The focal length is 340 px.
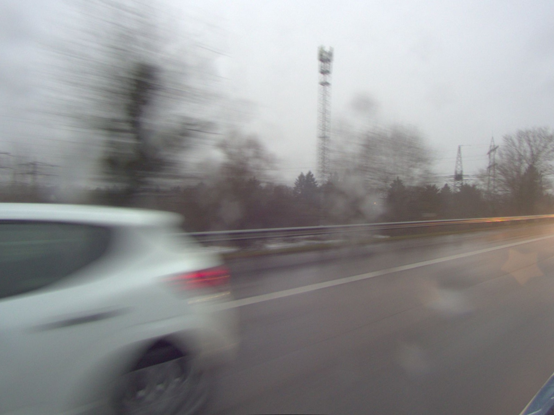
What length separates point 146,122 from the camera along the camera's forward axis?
12.2 metres

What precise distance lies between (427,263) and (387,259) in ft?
3.43

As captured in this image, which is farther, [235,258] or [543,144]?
[543,144]

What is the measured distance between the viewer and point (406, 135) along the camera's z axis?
80.0 ft

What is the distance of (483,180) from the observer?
41.2 m

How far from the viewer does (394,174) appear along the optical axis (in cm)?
2495

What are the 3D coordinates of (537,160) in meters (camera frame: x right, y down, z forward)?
(32.02, -5.51, 40.95)

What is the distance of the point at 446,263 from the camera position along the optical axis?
28.2ft

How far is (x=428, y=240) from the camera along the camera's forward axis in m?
14.2

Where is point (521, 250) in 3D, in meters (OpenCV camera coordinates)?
(8.07, 1.38, 11.04)

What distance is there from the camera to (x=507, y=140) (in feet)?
142

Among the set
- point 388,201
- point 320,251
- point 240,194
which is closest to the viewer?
point 320,251

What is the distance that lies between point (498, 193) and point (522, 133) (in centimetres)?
881

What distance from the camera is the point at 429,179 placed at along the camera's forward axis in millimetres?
23047

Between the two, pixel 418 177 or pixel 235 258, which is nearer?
pixel 235 258

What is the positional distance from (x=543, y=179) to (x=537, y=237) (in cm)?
3025

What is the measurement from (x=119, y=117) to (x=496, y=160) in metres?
43.2

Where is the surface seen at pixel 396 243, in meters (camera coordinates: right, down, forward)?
(4.49, 1.33, 12.77)

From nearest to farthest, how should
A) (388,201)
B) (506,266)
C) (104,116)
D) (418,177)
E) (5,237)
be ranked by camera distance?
(5,237) → (506,266) → (104,116) → (388,201) → (418,177)

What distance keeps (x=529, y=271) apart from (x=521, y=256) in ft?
8.99

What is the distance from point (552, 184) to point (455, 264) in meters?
48.0

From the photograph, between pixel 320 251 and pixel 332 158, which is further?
pixel 332 158

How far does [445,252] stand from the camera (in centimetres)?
1060
